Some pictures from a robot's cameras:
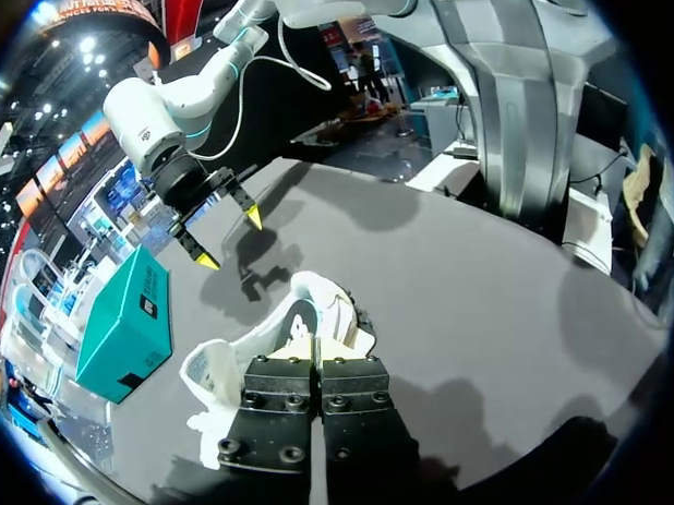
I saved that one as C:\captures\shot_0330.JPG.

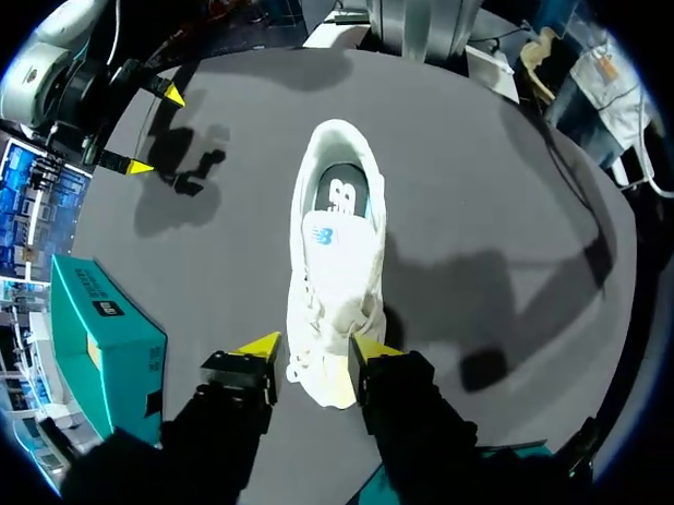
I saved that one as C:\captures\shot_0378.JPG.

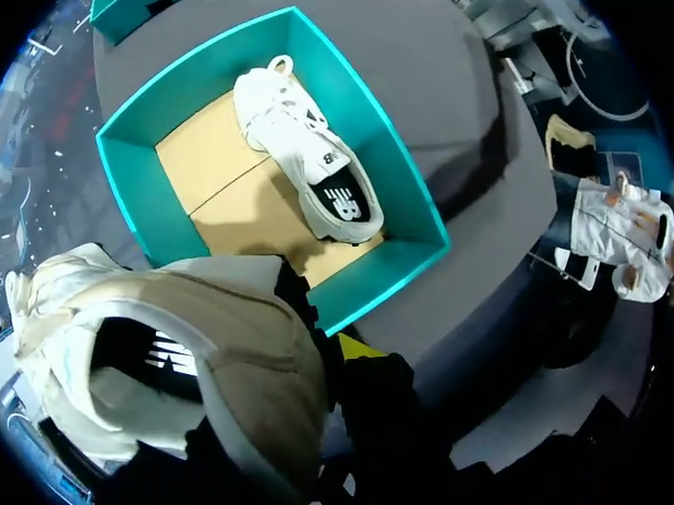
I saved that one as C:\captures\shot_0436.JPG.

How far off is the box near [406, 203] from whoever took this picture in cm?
27.9 cm
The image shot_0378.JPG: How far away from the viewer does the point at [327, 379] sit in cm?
19.8 cm
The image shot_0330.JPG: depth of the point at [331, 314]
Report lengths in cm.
21.1 cm
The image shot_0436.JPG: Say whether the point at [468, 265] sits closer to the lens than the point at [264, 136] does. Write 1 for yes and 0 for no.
0
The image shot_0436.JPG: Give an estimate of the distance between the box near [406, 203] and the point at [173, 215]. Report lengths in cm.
31.8 cm
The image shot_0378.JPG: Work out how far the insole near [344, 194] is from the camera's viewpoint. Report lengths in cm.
24.2 cm
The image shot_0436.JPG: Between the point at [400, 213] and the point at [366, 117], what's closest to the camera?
the point at [366, 117]
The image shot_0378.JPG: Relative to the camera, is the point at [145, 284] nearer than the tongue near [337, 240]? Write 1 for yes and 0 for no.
0
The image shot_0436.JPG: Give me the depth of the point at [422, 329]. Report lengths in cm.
45.0 cm
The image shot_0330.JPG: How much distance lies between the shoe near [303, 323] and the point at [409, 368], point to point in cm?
13.0 cm
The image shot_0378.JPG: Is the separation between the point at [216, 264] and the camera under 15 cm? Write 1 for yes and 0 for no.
0
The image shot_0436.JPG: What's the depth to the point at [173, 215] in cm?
26.5 cm
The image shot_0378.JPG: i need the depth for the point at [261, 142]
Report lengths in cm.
31.3 cm
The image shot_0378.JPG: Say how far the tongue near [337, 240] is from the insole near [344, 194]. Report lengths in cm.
7.1 cm
